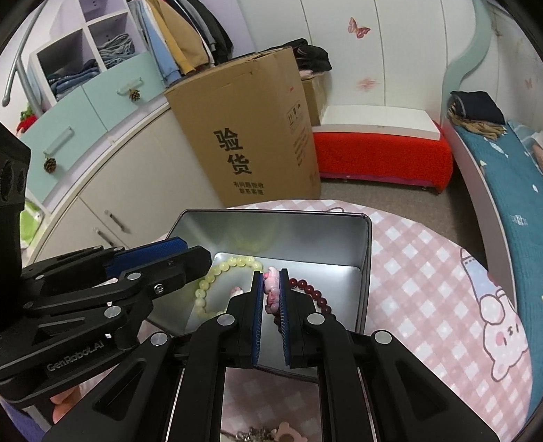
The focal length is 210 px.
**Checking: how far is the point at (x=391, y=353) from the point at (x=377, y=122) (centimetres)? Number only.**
114.4

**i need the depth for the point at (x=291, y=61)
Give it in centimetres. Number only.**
67.1

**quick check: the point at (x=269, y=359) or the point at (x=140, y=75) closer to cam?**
point at (x=269, y=359)

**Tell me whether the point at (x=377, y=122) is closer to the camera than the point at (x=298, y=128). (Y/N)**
N

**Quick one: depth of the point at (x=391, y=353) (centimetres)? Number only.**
5.4

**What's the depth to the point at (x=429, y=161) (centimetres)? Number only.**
85.9

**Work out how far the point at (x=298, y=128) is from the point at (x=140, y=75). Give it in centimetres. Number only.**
73.4

